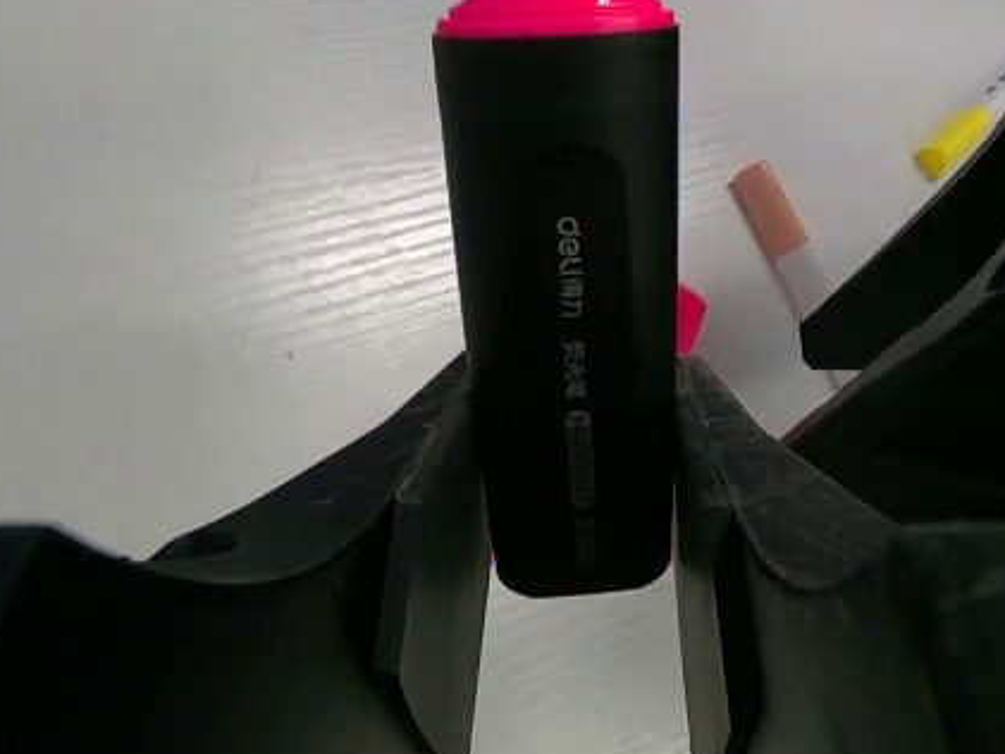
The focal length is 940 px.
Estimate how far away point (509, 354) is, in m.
0.111
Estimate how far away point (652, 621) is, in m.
0.032
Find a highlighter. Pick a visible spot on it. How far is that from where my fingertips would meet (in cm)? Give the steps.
Where the fingertips would meet: at (583, 370), depth: about 14.9 cm
Highlighter: at (557, 58), depth: about 9.7 cm
Ahead = object depth - fingertip depth = 9.7 - 14.9 = -5.2 cm
Right of the fingertips: about -0.1 cm
Down from the fingertips: about -3.8 cm
Total distance = sqrt(ahead^2 + right^2 + down^2) = sqrt((-5.2)^2 + (-0.1)^2 + (-3.8)^2) = 6.4 cm
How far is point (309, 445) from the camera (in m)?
0.229
